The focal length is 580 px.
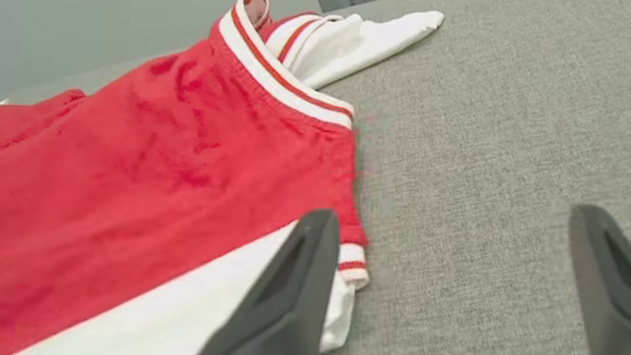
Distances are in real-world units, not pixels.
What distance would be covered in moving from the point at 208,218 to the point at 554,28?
201 mm

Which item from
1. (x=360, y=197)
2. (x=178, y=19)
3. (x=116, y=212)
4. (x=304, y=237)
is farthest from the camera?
(x=178, y=19)

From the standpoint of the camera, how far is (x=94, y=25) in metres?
0.77

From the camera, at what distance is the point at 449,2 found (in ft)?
1.21

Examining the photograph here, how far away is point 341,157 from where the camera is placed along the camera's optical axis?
0.812ft

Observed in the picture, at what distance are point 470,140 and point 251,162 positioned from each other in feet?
0.32

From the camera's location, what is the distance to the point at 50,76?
0.82 metres

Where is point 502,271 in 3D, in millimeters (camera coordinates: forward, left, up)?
(190, -62, -32)

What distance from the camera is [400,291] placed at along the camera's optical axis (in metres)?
0.20

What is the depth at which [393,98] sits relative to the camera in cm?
28.8

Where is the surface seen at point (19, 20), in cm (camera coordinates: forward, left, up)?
(77.8, 35.3, 19.0)

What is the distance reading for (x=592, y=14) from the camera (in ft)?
0.98

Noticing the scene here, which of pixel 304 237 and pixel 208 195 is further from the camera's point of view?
pixel 208 195

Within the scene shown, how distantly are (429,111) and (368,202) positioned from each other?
0.06 meters

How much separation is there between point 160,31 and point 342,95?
0.52 meters

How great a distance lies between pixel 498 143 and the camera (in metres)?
0.24

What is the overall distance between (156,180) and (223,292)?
0.288 feet

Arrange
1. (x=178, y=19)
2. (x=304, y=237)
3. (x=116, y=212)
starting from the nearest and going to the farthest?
(x=304, y=237) < (x=116, y=212) < (x=178, y=19)

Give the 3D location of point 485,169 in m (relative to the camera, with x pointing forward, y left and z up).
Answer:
(0.229, -0.068, 0.003)

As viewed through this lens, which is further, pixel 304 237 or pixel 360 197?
pixel 360 197

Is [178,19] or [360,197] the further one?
[178,19]

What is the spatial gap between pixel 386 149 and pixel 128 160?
0.386ft

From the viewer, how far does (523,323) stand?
0.17 metres
